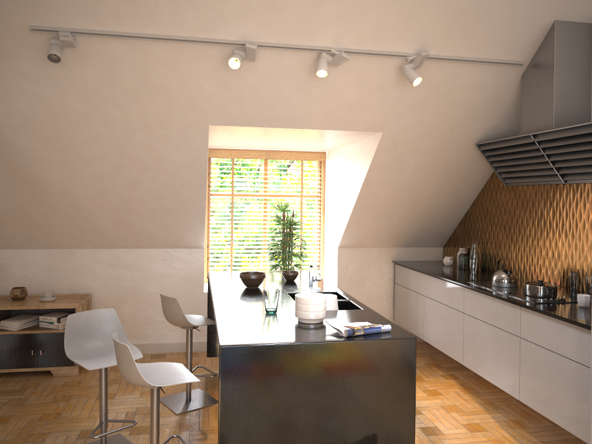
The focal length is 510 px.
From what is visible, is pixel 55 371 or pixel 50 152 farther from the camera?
pixel 55 371

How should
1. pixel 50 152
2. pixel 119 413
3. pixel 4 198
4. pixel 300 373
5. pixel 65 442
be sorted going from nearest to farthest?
pixel 300 373 < pixel 65 442 < pixel 119 413 < pixel 50 152 < pixel 4 198

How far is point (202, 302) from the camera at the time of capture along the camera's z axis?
5.39 metres

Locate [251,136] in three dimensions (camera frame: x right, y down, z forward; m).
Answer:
(-0.42, -0.59, 4.75)

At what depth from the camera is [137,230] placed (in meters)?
5.03

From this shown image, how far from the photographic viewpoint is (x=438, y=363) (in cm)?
509

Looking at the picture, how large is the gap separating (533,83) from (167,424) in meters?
3.68

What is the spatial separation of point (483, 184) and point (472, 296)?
138 centimetres

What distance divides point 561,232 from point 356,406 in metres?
2.41

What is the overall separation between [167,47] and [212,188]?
264cm

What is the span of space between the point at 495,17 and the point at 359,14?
3.21ft

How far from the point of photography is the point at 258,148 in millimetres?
5907

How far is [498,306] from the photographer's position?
149 inches

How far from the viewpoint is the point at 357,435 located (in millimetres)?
2561

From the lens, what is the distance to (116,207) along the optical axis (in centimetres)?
472

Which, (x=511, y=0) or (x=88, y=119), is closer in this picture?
(x=511, y=0)

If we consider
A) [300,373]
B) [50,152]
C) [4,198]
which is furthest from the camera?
[4,198]

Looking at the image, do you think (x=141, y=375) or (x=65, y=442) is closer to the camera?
(x=141, y=375)

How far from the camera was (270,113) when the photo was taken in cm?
404

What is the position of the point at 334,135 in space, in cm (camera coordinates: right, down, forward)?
(35, -58, 462)

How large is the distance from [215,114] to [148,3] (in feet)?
3.28

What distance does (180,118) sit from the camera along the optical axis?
3.98m

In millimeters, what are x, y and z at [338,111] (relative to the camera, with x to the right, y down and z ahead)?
(341, -713, 4105)
